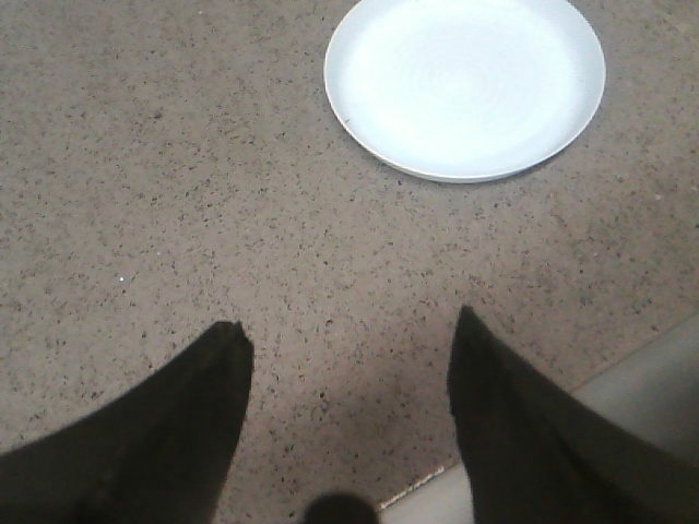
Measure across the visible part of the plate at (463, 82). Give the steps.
Real size ≈ 17.7 cm
Edge pixels: (326, 91), (603, 91)
Size in the image = 603 − 326 = 277 px
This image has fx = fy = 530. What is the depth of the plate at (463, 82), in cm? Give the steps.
Depth = focal length × real size ÷ size in the image = 530 × 17.7 ÷ 277 = 33.9 cm
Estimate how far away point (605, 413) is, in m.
0.272
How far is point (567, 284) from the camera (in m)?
0.305
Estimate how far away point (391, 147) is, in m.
0.349
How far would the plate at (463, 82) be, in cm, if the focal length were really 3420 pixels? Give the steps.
Depth = focal length × real size ÷ size in the image = 3420 × 17.7 ÷ 277 = 218.5 cm
